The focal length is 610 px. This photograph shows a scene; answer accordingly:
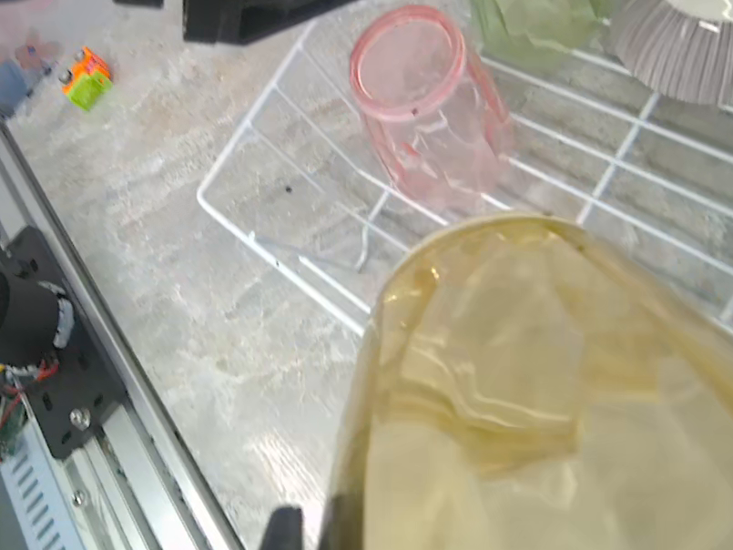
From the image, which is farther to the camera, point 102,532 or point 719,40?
point 102,532

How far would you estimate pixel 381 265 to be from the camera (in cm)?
41.0

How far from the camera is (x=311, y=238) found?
43.4 centimetres

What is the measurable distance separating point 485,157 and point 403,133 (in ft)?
0.246

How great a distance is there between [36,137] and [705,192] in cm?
56.6

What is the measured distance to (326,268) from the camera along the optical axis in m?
0.424

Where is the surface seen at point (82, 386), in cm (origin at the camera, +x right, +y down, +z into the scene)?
(-21.6, 7.7, 46.1)

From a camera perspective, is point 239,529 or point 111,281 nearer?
point 239,529

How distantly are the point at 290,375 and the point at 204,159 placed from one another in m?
0.187

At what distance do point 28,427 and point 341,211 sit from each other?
29.2 cm

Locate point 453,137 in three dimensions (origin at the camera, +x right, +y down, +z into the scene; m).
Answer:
(0.045, -0.071, 0.329)

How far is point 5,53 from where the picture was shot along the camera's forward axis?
2.035ft

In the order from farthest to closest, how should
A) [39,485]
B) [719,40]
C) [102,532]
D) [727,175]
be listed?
[39,485]
[102,532]
[727,175]
[719,40]

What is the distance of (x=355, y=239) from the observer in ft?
1.384

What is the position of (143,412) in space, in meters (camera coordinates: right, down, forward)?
(-0.164, 0.091, 0.448)

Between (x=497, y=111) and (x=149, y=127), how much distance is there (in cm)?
31.9

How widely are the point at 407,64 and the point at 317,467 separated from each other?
232 millimetres

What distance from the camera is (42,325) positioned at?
1.497 feet

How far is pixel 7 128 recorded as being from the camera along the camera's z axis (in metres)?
0.599

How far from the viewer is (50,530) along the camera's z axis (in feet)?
1.458

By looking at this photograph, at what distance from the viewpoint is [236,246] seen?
0.455 m

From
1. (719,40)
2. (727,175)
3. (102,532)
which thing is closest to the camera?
(719,40)

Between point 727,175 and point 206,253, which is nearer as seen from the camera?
point 727,175
